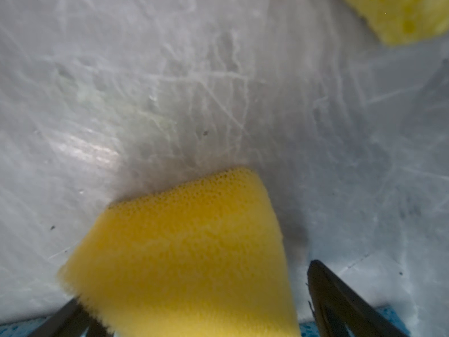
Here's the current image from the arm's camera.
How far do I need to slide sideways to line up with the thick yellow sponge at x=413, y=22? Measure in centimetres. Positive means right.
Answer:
5.8
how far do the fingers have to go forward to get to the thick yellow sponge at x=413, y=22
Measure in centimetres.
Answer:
0.6
